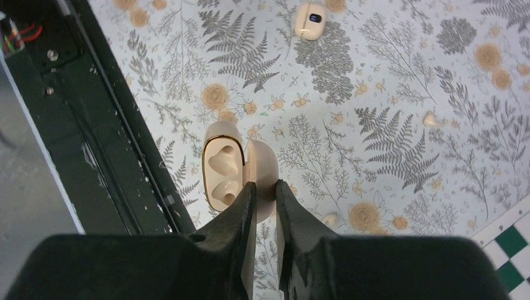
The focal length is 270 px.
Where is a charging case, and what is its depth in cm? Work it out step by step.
Position in the image: (227, 172)
Edges: (202, 167), (278, 175)
Size in the image = sqrt((278 - 202)^2 + (175 - 167)^2) = 76 px
Real size: about 4.1 cm
Depth = focal length * real size / size in the image = 270 * 4.1 / 76 = 14.6 cm
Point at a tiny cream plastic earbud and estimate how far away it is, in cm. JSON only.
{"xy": [431, 122], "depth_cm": 41.0}
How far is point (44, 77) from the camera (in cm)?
41.6
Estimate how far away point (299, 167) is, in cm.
41.0
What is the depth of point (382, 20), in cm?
41.9
